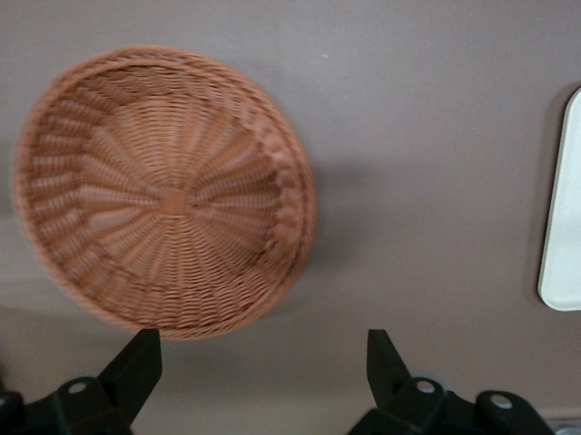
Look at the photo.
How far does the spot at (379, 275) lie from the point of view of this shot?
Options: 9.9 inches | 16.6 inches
16.6 inches
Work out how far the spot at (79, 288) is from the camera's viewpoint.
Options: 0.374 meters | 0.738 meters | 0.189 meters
0.374 meters
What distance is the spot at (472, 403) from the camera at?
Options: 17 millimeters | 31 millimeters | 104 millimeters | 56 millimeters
104 millimeters
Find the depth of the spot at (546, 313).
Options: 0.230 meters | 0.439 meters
0.439 meters
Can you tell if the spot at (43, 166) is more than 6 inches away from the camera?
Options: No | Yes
Yes
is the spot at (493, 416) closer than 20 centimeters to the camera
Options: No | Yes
Yes
